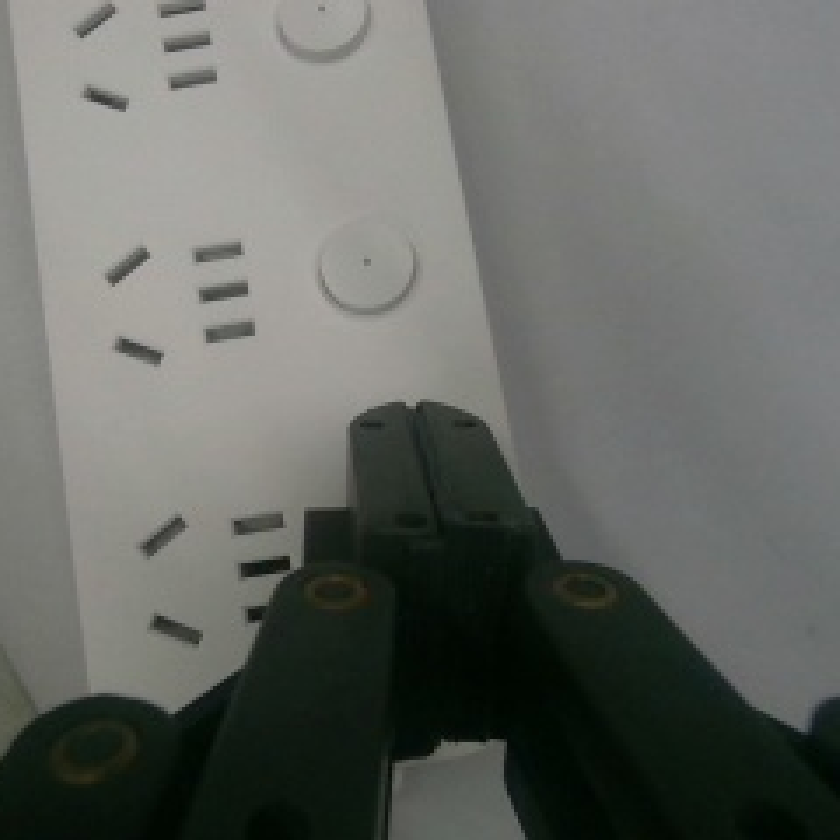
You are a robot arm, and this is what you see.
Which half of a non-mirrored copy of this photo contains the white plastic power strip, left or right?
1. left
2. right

1

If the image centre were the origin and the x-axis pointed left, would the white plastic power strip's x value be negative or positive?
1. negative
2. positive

2

